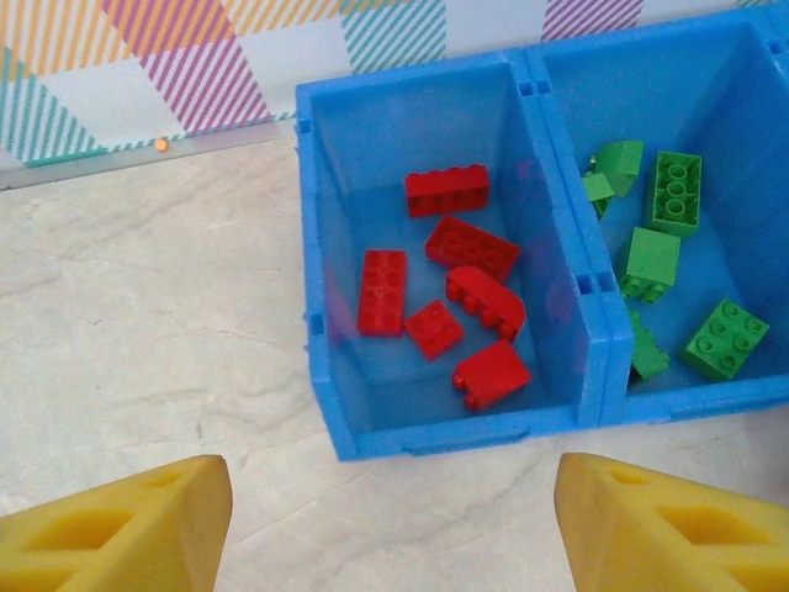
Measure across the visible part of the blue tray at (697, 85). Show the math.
Actual span: about 24.3 cm
Edge pixels: (527, 49), (580, 428)
Span in the image = sqrt((580 - 527)^2 + (428 - 49)^2) = 383 px
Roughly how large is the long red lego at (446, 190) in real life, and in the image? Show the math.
Actual span: about 6.4 cm
Edge pixels: (407, 196), (489, 184)
Span in the image = sqrt((489 - 407)^2 + (196 - 184)^2) = 83 px
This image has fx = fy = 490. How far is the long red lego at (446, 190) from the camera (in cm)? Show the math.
Distance = focal length * actual span / span in the image = 490 * 6.4 / 83 = 37.8 cm
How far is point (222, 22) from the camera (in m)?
0.39
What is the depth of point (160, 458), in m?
0.36
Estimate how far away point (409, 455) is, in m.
0.34
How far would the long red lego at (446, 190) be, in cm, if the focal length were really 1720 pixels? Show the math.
Distance = focal length * actual span / span in the image = 1720 * 6.4 / 83 = 132.6 cm
